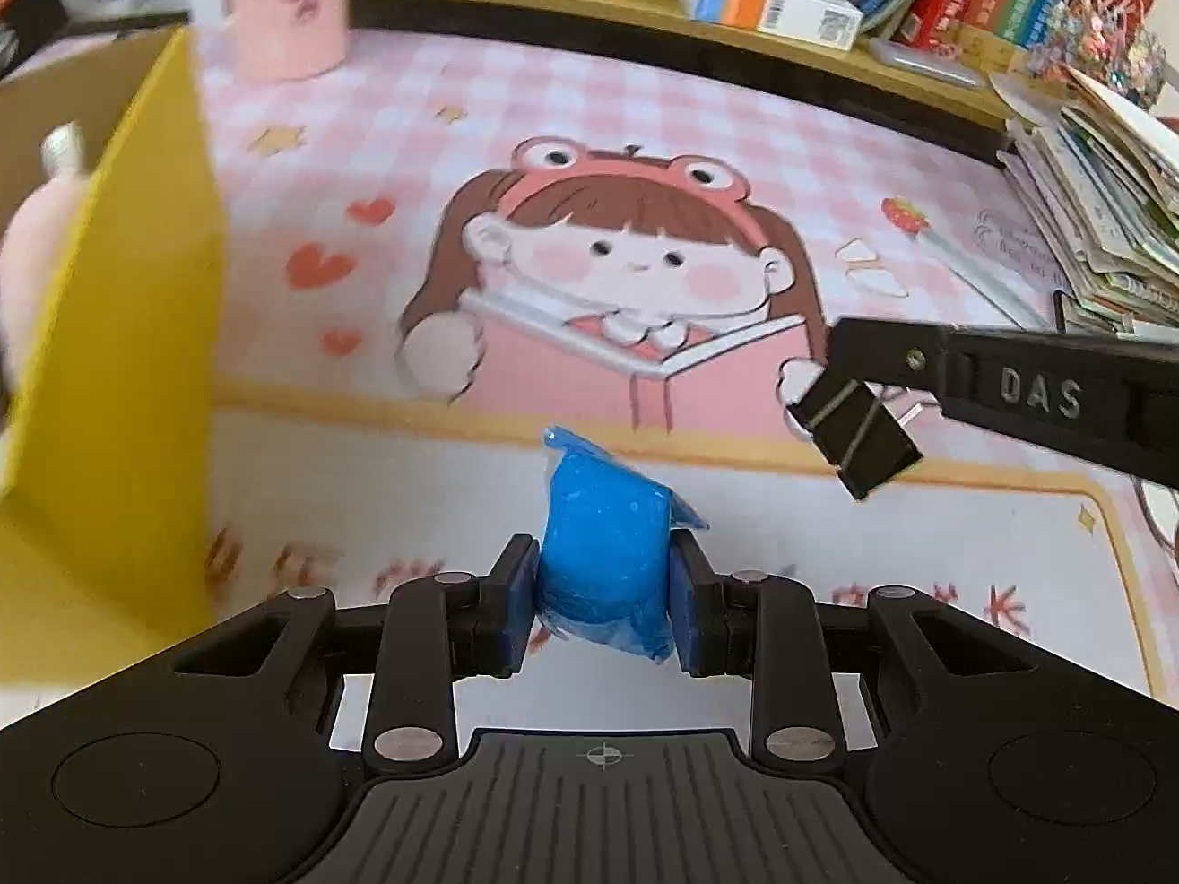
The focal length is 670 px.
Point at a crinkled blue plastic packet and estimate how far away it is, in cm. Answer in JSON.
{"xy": [602, 579], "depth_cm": 13.3}
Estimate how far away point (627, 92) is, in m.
0.444
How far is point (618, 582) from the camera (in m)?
0.132
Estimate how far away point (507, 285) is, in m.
0.299
